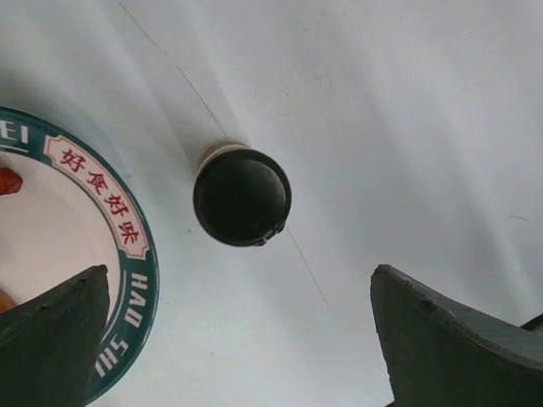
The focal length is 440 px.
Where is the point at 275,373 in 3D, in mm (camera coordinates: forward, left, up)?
(314, -3, -122)

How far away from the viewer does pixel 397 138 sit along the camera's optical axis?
0.297 m

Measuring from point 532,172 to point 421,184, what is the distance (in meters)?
0.080

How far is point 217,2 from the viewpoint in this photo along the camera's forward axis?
0.865 feet

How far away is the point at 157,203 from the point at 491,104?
229 millimetres

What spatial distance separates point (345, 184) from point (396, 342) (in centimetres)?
17.9

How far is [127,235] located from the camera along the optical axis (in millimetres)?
264

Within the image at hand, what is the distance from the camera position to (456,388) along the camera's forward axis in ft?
0.298

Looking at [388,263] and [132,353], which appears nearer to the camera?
[132,353]

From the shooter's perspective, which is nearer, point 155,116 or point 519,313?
point 155,116

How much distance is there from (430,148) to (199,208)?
185mm

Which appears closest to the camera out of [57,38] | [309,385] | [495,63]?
[57,38]

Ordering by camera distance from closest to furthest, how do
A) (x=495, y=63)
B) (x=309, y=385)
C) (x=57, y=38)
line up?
(x=57, y=38)
(x=495, y=63)
(x=309, y=385)

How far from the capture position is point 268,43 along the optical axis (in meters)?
0.272

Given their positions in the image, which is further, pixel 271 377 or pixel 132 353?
pixel 271 377

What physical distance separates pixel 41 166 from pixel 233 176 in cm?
14.3

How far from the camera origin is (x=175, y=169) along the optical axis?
0.908 ft

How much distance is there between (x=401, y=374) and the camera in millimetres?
122

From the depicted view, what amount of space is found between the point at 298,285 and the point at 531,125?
0.626ft

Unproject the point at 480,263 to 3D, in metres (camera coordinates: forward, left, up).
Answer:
(0.324, -0.149, -0.043)

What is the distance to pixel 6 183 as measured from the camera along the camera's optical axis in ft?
0.808

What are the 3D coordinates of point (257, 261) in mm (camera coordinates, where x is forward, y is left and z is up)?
(297, 10, -39)

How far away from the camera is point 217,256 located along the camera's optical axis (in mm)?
291
